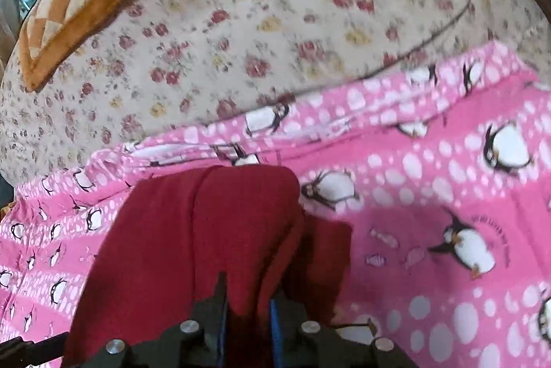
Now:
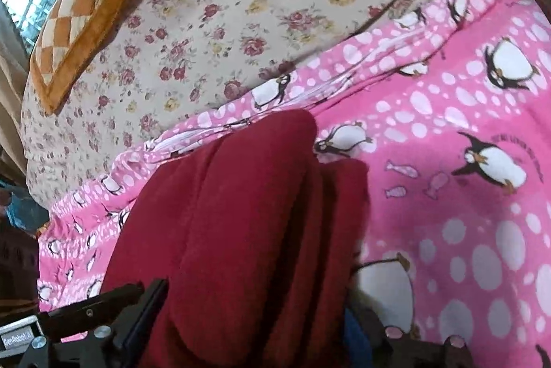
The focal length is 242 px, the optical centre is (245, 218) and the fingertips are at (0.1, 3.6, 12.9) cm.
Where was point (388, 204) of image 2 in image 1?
[366, 271]
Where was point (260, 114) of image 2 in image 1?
[249, 141]
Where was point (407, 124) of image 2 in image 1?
[395, 186]
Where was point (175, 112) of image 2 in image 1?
[160, 119]
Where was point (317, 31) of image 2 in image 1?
[326, 67]
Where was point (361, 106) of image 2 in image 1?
[354, 154]
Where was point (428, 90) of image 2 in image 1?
[422, 155]
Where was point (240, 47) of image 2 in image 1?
[242, 65]
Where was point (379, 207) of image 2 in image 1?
[358, 272]
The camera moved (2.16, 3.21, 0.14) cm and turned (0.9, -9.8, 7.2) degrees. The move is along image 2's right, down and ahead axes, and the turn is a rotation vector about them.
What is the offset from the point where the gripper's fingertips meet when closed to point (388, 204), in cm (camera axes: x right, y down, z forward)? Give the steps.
Same point in image 1: (366, 271)
Lens distortion: too large to triangulate
Depth by eye ≈ 11.9 cm
Right of the camera ≈ 8.0 cm
Down from the camera ≈ -0.7 cm
From the fingertips = (right, down, depth) − fingertips = (8.0, -0.7, 11.9) − (0.1, 3.6, 12.9) = (7.9, -4.3, -1.0) cm
Would closing now pinch that exact spot? no
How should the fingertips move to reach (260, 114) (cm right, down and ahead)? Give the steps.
Same point in image 1: (249, 141)
Lens distortion: too large to triangulate
Depth by eye ≈ 24.7 cm
Right of the camera ≈ 1.6 cm
Down from the camera ≈ -11.3 cm
From the fingertips = (right, down, depth) − fingertips = (1.6, -11.3, 24.7) − (0.1, 3.6, 12.9) = (1.5, -14.9, 11.8) cm
Would closing now pinch that exact spot? no
